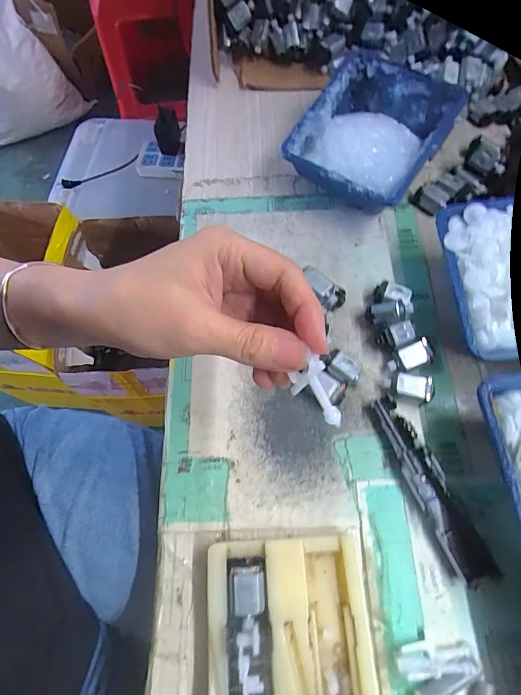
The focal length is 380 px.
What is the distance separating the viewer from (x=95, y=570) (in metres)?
0.283

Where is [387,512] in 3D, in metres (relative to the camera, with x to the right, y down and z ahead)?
(0.083, 0.108, 0.250)

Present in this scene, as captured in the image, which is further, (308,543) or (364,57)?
(364,57)

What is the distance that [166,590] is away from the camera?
23.9 centimetres

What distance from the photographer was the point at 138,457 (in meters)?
0.328

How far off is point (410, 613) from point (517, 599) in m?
0.064

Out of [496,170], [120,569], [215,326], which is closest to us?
[215,326]

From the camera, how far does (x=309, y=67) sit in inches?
16.48

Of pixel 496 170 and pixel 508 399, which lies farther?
pixel 496 170

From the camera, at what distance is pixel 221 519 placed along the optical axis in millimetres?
252

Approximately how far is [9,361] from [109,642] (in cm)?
50.2

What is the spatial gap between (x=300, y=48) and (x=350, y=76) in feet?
0.338

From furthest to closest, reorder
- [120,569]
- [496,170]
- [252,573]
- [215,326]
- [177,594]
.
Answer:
[496,170], [120,569], [177,594], [252,573], [215,326]

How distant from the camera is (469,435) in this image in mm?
270

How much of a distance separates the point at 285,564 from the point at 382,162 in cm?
31.2

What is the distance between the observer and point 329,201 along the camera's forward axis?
35.2 cm

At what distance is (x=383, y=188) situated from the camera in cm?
30.9

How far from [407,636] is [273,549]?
9.3 cm

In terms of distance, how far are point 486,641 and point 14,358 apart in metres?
0.697

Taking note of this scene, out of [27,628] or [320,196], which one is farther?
[320,196]

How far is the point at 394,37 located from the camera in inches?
14.48

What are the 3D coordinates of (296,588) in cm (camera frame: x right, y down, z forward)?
(2.1, 13.8, 21.9)

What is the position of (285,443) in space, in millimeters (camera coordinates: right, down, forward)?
(18, 67, 270)
